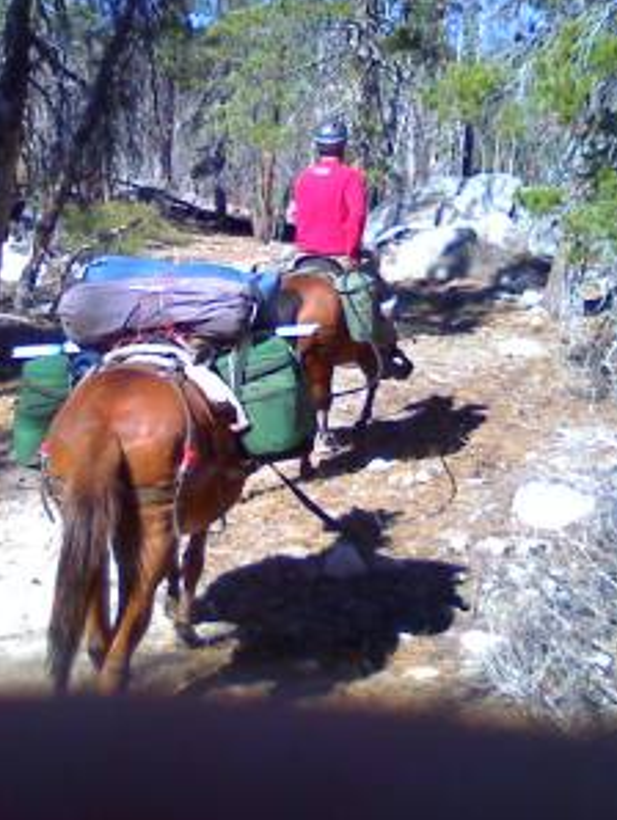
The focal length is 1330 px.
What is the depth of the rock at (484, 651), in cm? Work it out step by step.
Endpoints: (458, 641), (504, 641)
Real size ≈ 22.0 cm
Size in the image = 504 - 458 = 46 px
Depth = focal length · real size / size in the image = 1330 · 22.0 / 46 = 636.1 cm
